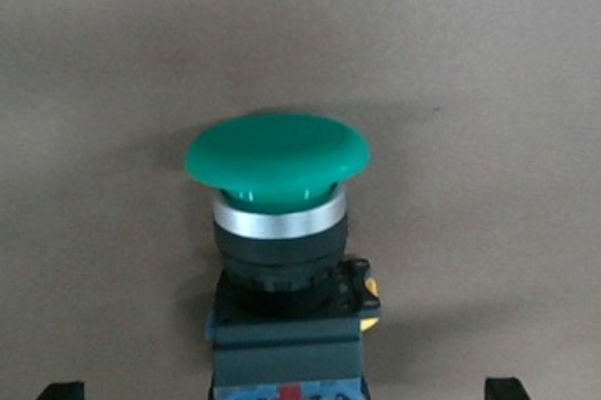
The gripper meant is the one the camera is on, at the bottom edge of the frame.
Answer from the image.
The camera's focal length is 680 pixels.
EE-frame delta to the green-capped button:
Left: 1 millimetre, then up: 59 millimetres, then back: 16 millimetres
